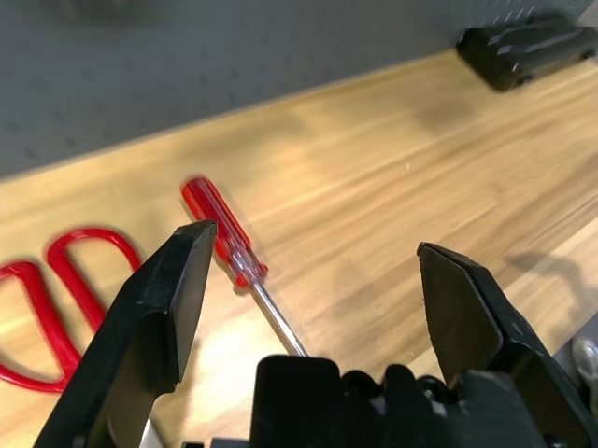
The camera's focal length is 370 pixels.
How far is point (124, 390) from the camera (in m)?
0.069
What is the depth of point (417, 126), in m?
0.333
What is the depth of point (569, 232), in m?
0.290
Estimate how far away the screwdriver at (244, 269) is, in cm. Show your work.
Physical size ≈ 1.8 cm
Edges: (235, 276), (259, 260)
Size in pixels = sqrt((259 - 235)^2 + (276 - 260)^2) = 29 px
Depth = focal length * physical size / size in pixels = 370 * 1.8 / 29 = 23.0 cm
